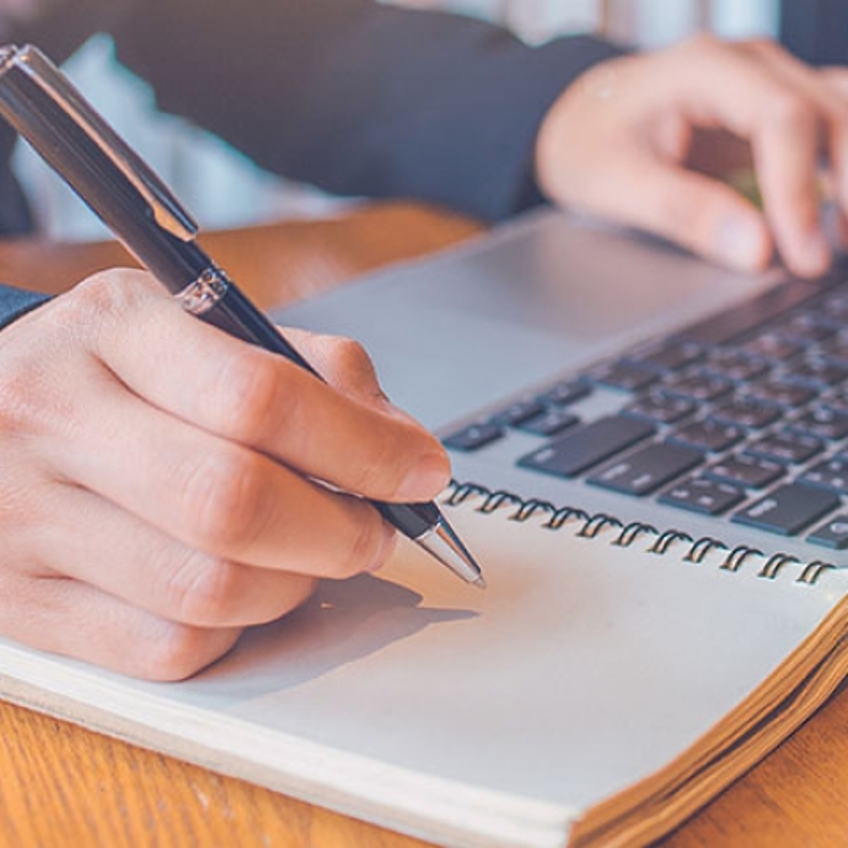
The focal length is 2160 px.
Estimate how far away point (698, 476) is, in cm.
51.0
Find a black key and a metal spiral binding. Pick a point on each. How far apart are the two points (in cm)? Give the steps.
Black key: at (587, 446), depth ≈ 52.8 cm
Metal spiral binding: at (628, 530), depth ≈ 47.5 cm
Difference across the image ≈ 1.9 cm
Depth difference = 52.8 − 47.5 = 5.3 cm
Total distance = √(difference across the image² + depth difference²) = √(1.9² + 5.3²) = 5.6 cm
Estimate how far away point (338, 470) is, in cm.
42.3
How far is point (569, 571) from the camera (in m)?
0.462
